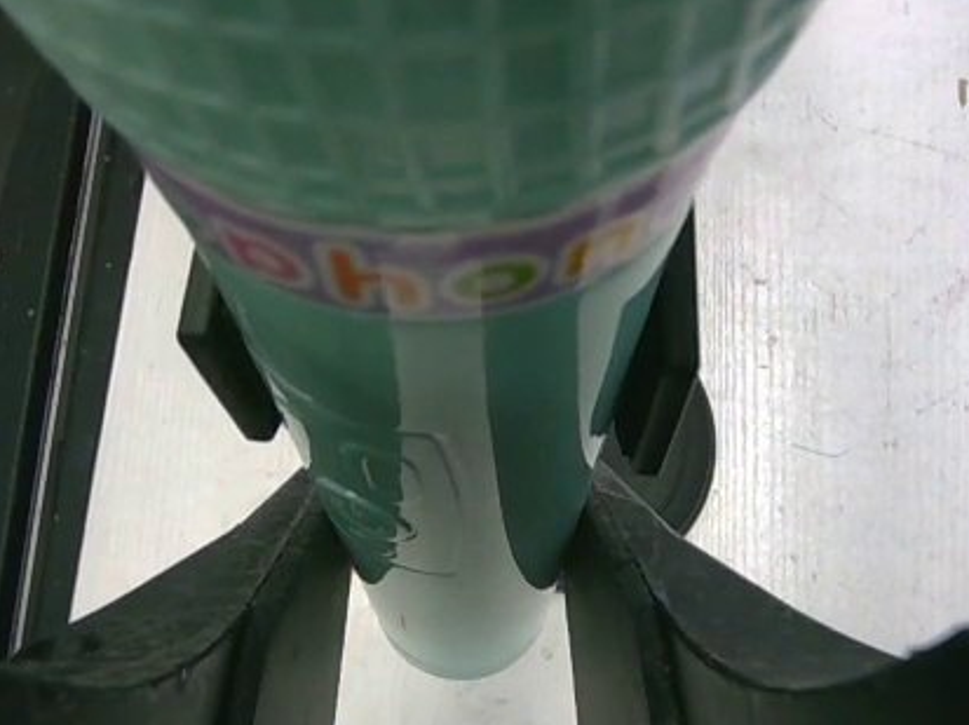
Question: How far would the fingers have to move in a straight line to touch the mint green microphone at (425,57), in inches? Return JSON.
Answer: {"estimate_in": 4.3}

